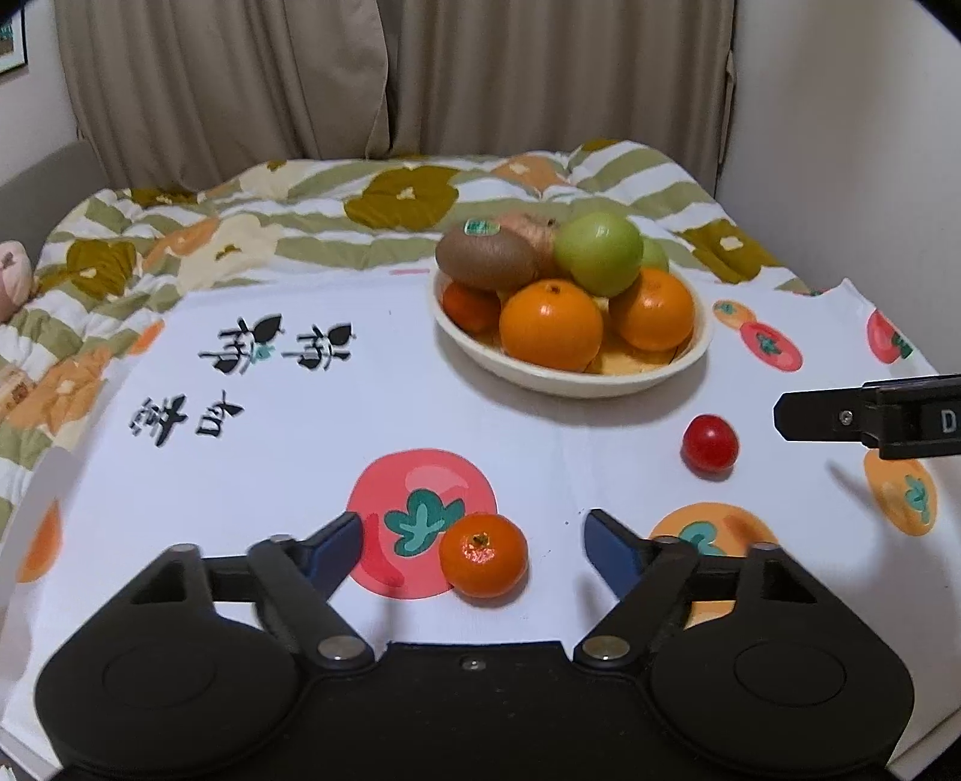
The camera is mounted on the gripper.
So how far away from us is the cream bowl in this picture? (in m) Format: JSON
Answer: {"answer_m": 0.245}
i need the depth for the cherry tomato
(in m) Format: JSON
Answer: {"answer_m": 0.217}
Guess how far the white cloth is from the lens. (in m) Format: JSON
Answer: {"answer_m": 0.237}
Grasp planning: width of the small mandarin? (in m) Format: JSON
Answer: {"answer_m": 0.037}
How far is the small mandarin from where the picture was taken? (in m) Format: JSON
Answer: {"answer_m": 0.173}
